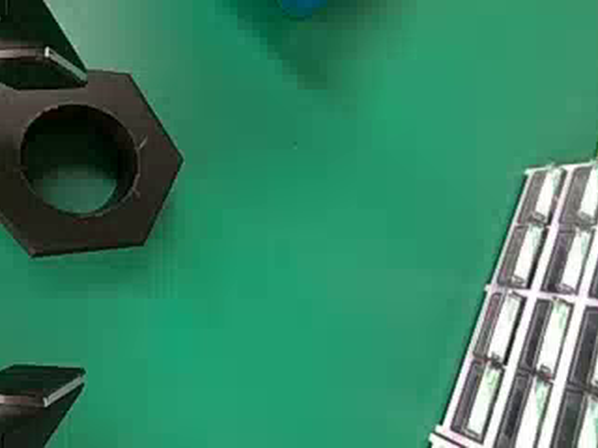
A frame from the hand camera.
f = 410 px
- camera-to-nut at <152, 183> distance: 20.0 cm.
- the spot at pixel <561, 77> observed depth: 56.2 cm.
- proximity winner the spot at pixel <73, 148> vs the spot at pixel <498, 122>: The spot at pixel <73, 148>.
- camera-to-spot at pixel <357, 126> distance: 35.0 cm.
- camera depth of the spot at pixel <161, 146>: 20.2 cm.
- Euclidean distance the spot at pixel <561, 77> to the nut at <152, 183>: 58.8 cm.
